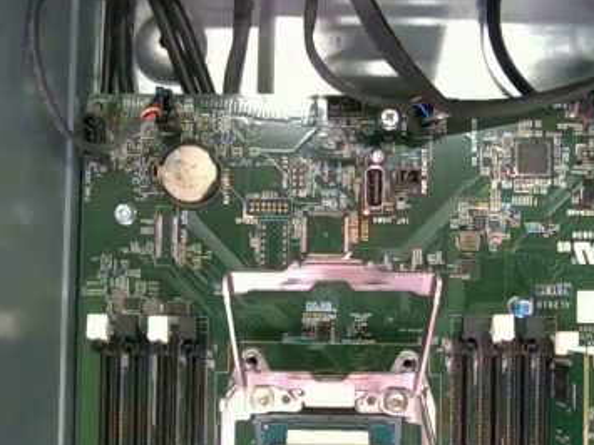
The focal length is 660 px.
Q1. How far does point 216,194 lie from the point of view of this shot? Reply in plain English.
A1. Point 216,194 sits 24.1 centimeters from the camera.

Q2. What's the distance to point 362,388 from the camera position? Reply in plain English.
A2. Point 362,388 has a depth from the camera of 22.5 centimeters.

Q3. which of point 0,308 and point 569,181 does the camera see from farther away
Reply in plain English.
A3. Of point 0,308 and point 569,181, the one with the larger depth is point 569,181.

Q4. What's the z-distance of point 163,176 from the camera? Reply in plain English.
A4. Looking through the camera, point 163,176 is about 23.6 centimeters away.

Q5. Are the camera and point 14,315 more than 25 centimeters apart?
A5. No

Q6. What distance is point 479,439 from the camera at? Reply in plain English.
A6. The image puts point 479,439 at a depth of 22.5 centimeters.

Q7. Distance from point 163,176 to point 362,388? Reply in plain English.
A7. The distance from point 362,388 to point 163,176 is 10.2 centimeters.

